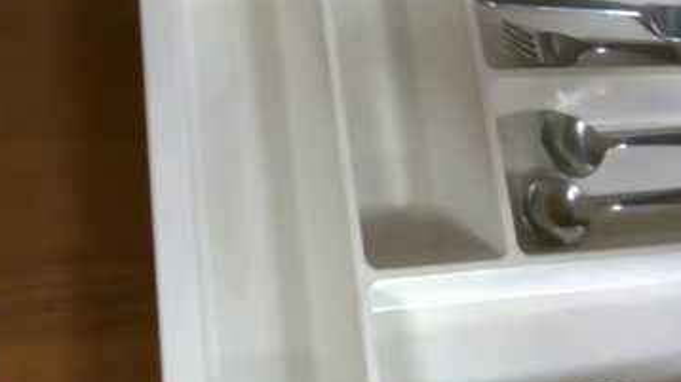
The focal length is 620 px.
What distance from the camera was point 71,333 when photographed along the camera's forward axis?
0.292m

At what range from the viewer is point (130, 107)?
0.328 meters

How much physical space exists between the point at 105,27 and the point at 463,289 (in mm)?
243

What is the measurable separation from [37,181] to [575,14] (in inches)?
13.87

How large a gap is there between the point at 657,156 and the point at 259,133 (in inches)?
10.29

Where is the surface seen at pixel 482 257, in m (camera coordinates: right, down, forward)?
(0.071, 0.034, 0.322)

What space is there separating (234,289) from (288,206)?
0.178ft

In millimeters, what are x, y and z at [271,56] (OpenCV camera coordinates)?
(-41, -78, 358)

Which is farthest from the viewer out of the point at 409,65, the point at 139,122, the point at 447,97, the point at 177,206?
the point at 409,65

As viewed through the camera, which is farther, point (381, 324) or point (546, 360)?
point (546, 360)

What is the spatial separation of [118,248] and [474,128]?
0.644 feet

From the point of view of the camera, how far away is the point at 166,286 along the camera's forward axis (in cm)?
26.2

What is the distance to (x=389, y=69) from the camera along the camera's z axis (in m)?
0.379

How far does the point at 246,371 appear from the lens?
31.2 cm

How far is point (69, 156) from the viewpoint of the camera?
12.31 inches

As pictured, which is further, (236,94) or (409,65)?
(409,65)

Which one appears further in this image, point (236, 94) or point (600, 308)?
point (600, 308)

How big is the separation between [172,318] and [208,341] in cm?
5.5

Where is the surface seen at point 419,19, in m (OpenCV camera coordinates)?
(0.046, -0.101, 0.372)

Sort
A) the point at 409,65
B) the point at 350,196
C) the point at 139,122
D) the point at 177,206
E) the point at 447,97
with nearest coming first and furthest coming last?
the point at 177,206 < the point at 350,196 < the point at 139,122 < the point at 447,97 < the point at 409,65

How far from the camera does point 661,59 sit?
1.429ft

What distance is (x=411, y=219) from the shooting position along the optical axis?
358mm

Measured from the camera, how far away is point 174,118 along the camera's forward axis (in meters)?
0.282
